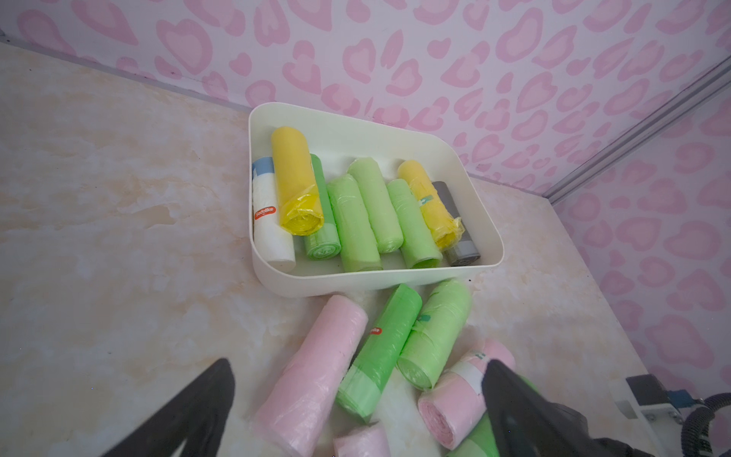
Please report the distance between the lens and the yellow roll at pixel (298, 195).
27.4cm.

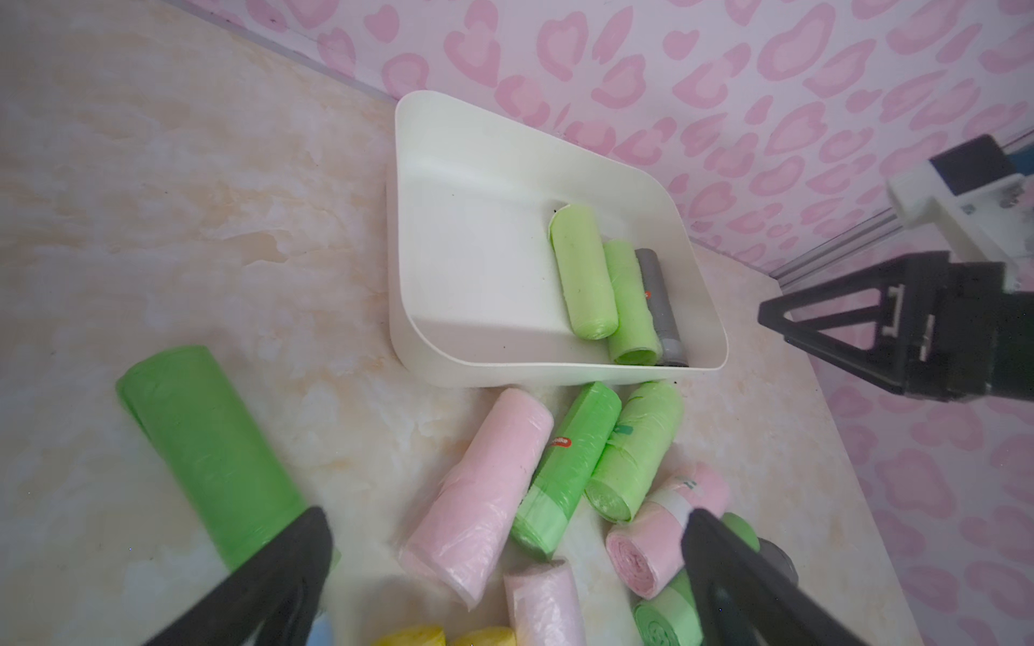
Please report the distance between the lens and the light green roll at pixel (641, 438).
32.4cm.

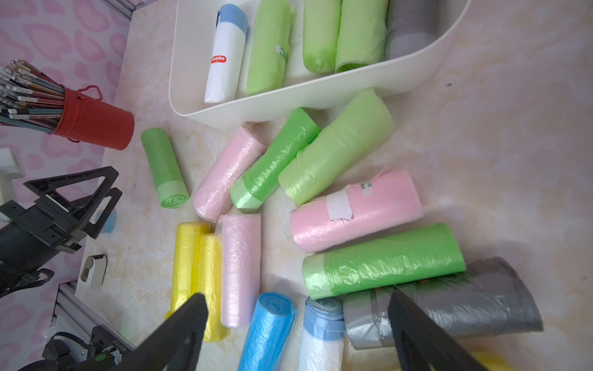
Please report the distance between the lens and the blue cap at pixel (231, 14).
31.5cm.

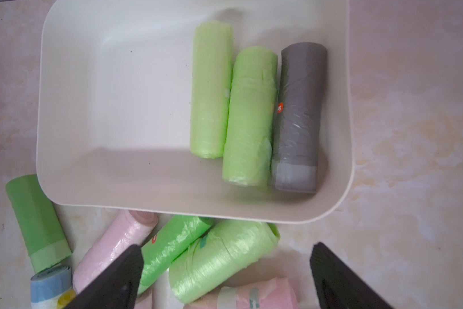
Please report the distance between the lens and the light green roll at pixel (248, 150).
20.2cm.

